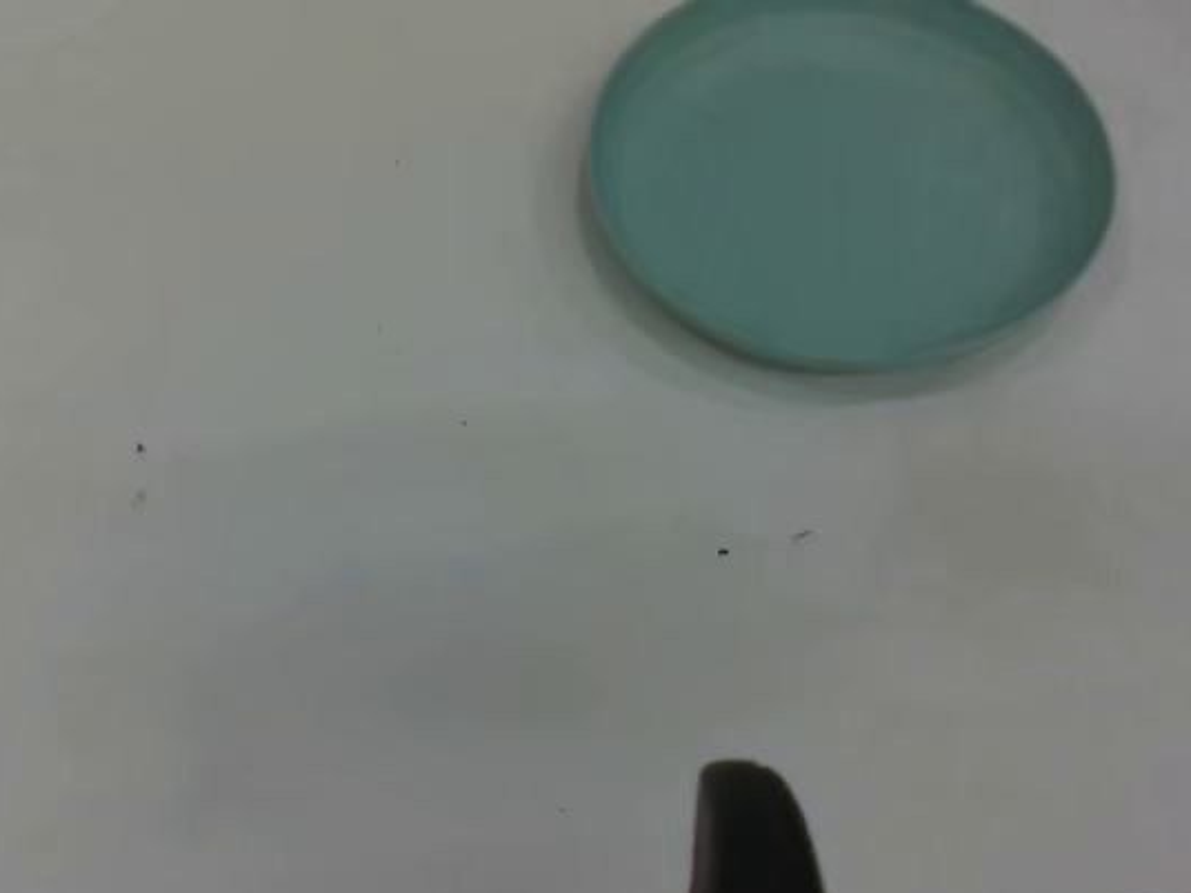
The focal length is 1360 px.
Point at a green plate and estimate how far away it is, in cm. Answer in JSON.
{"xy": [847, 183], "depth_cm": 54.0}
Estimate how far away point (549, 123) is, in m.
0.560
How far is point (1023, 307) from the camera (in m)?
0.507
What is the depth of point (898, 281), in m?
0.518
